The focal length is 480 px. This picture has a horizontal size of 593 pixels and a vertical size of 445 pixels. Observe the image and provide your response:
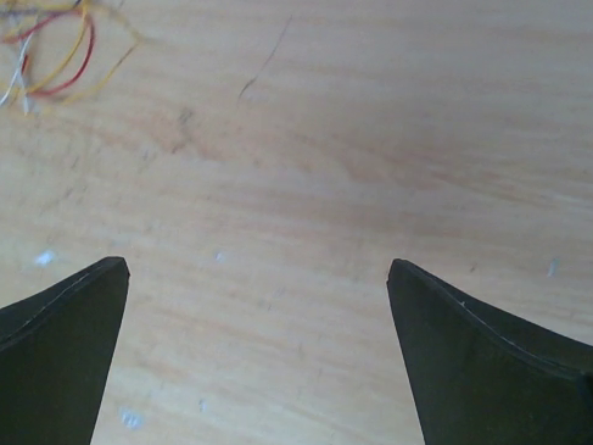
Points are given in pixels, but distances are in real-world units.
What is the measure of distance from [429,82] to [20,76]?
0.920 feet

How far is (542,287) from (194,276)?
0.185 metres

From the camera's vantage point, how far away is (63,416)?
101 millimetres

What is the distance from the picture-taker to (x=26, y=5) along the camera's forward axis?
1.105 ft

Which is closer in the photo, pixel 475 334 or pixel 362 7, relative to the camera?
pixel 475 334

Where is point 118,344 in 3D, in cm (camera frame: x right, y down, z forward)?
(-10.7, 7.3, 28.2)

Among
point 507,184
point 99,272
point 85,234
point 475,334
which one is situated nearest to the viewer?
point 475,334

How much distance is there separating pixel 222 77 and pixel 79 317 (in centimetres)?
21.7

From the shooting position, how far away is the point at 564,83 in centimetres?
25.1

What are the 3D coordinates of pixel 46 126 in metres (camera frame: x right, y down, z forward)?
(-0.172, -0.067, 0.317)

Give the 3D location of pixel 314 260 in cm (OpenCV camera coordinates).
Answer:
(1.0, 2.1, 26.5)

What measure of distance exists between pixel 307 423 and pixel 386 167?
14.3cm

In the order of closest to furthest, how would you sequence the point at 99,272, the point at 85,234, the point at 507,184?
the point at 99,272 < the point at 507,184 < the point at 85,234

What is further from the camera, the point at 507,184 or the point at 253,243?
the point at 253,243

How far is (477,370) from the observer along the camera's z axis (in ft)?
0.301

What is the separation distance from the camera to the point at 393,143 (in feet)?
0.870

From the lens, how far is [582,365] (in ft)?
0.241

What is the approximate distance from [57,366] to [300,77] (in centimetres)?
22.5

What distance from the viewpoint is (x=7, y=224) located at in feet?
1.023

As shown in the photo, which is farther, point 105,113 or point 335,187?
point 105,113

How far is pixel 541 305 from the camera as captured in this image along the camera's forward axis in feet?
0.781

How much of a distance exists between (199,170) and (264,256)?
0.223 ft

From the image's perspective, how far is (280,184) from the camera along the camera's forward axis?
0.276 meters
